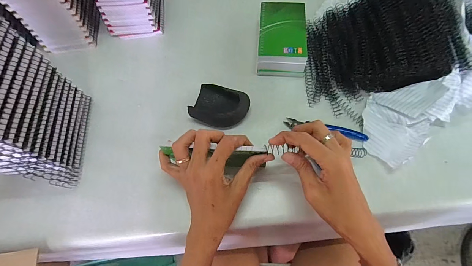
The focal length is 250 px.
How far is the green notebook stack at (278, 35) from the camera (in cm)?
44.3
